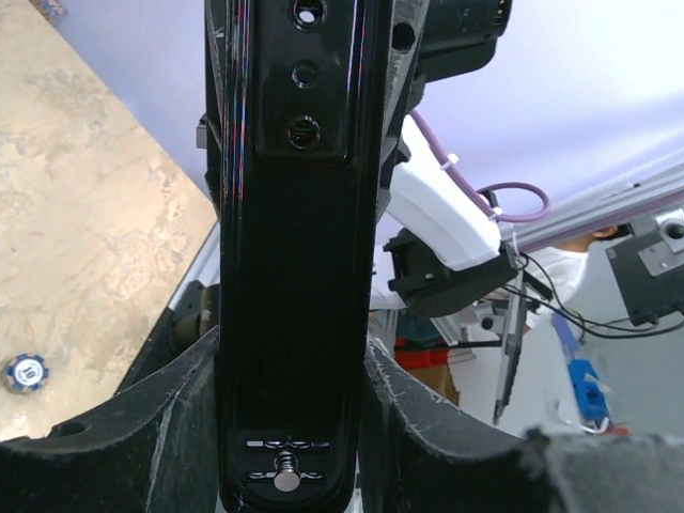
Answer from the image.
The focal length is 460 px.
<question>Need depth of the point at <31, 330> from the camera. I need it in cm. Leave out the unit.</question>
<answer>48.4</answer>
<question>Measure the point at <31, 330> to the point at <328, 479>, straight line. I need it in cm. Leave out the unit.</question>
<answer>49.6</answer>
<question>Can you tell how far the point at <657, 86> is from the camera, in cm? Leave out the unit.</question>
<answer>66.1</answer>
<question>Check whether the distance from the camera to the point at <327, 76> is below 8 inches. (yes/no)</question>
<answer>Yes</answer>
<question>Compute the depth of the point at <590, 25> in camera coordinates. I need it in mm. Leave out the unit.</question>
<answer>616</answer>
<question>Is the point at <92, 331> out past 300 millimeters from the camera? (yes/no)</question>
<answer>Yes</answer>
